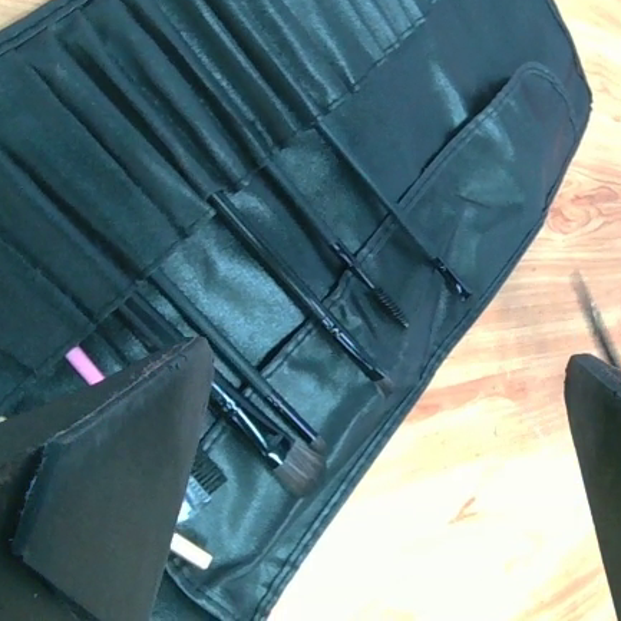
The left/right displacement of the black pleated case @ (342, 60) relative to the tool tip is 24 mm left.
The distance from the camera to the black pleated case is 278 mm.
